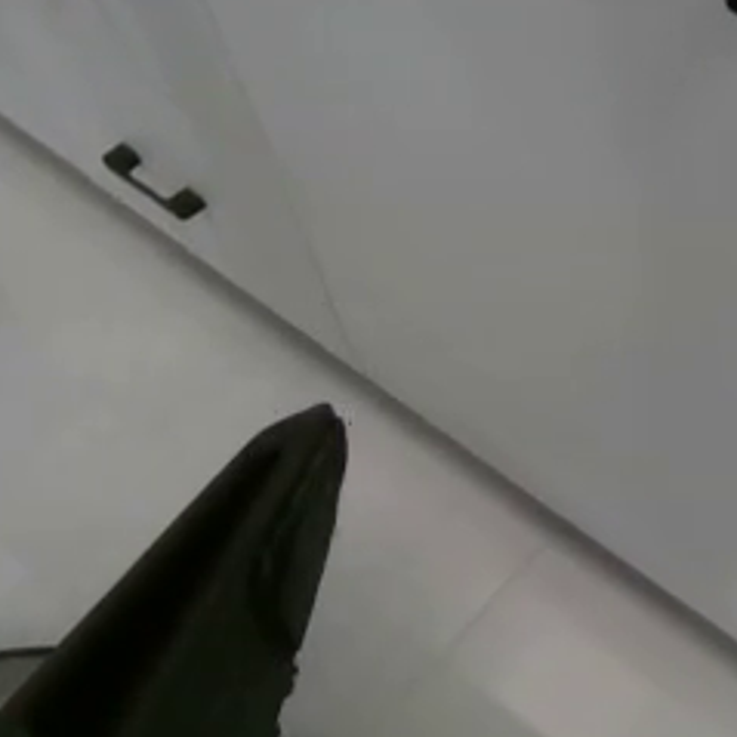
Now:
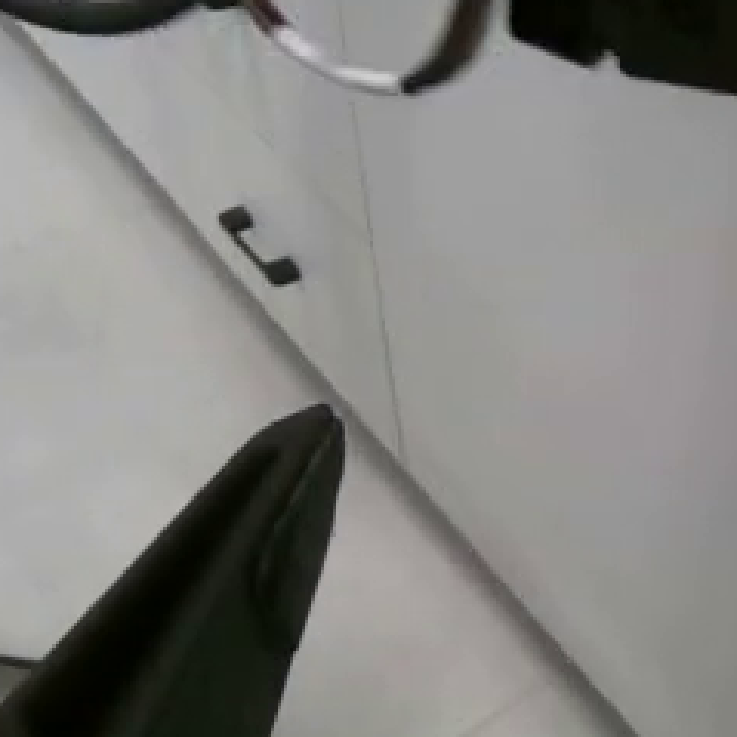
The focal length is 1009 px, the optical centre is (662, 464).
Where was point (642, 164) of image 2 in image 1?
[536, 47]
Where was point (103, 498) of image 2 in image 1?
[69, 465]
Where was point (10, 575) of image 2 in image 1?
[4, 559]
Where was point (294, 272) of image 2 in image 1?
[197, 202]
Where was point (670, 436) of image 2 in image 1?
[619, 305]
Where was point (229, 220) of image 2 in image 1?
[115, 160]
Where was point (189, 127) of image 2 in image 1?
[38, 66]
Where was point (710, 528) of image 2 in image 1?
[676, 384]
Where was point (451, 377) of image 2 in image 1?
[386, 279]
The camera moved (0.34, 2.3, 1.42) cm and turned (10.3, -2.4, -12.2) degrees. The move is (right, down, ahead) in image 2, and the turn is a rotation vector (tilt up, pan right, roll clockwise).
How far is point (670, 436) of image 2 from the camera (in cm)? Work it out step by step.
In image 1: (619, 305)
Lens distortion: small
Corrected for the turn = (619, 305) rotated by (-10.3, 2.4, 12.2) degrees = (676, 485)
Parallax in y = 485 - 436 = 49 px
Pixels from centre = 485 - 464 = 21 px
Depth = (focal length × move down - pixels from centre × move ahead) / parallax = (1009 × 2.3 - 21 × 1.42) / 49 = (2320.7 - 29.82) / 49 = 2290.88 / 49 = 46.8 cm
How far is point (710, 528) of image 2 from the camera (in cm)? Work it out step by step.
In image 1: (676, 384)
Lens distortion: small
Corrected for the turn = (676, 384) rotated by (-10.3, 2.4, 12.2) degrees = (716, 574)
Parallax in y = 574 - 528 = 46 px
Pixels from centre = 574 - 464 = 110 px
Depth = (focal length × move down - pixels from centre × move ahead) / parallax = (1009 × 2.3 - 110 × 1.42) / 46 = (2320.7 - 156.2) / 46 = 2164.5 / 46 = 47.1 cm
